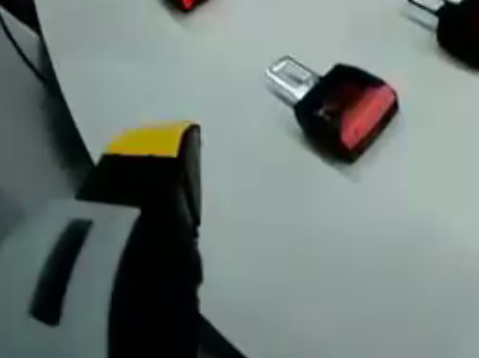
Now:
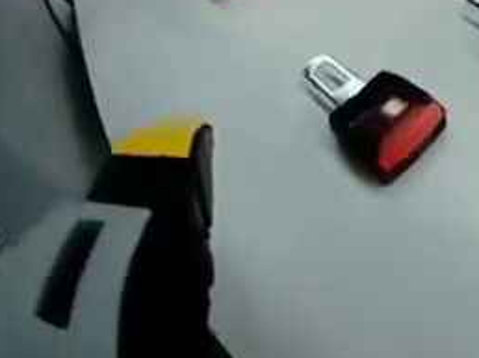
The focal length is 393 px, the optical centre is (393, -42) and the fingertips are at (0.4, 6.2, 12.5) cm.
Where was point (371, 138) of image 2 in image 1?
[335, 122]
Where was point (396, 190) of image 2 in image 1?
[358, 167]
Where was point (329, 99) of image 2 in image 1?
[292, 95]
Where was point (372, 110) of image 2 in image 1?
[333, 98]
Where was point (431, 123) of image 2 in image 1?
[386, 105]
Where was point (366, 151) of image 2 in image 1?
[329, 135]
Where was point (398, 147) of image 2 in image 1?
[358, 128]
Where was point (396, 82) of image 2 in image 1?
[352, 72]
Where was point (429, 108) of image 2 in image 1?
[383, 92]
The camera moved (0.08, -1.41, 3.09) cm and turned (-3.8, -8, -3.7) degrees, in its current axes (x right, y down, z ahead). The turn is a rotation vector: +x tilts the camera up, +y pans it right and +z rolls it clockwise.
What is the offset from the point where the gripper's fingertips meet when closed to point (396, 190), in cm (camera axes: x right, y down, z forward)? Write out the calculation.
Same point in image 1: (358, 167)
Lens distortion: too large to triangulate
Estimated depth ≈ 17.9 cm
Right of the camera ≈ 0.2 cm
Down from the camera ≈ 12.1 cm
From the fingertips = (right, down, depth) - fingertips = (0.2, 12.1, 17.9) - (0.4, 6.2, 12.5) = (-0.2, 5.9, 5.4) cm
Between the fingers? no
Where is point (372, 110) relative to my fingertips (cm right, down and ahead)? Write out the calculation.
Same point in image 1: (333, 98)
Lens distortion: small
With the camera's turn undone = (333, 98) rotated by (3.8, 8, 3.7) degrees = (381, 65)
Shift in y = 65 - 110 = -45 px
Pixels from centre = 65 - (-42) = 107 px
Depth = (focal length · move down - pixels from centre · move ahead) / shift = (393 · (-1.41) - 107 · 3.09) / (-45) = (-554.13 - 330.63) / (-45) = -884.76 / (-45) = 19.7 cm
Right of the camera ≈ -1.1 cm
Down from the camera ≈ 8.0 cm
From the fingertips = (right, down, depth) - fingertips = (-1.1, 8.0, 19.7) - (0.4, 6.2, 12.5) = (-1.5, 1.8, 7.2) cm
Between the fingers? no
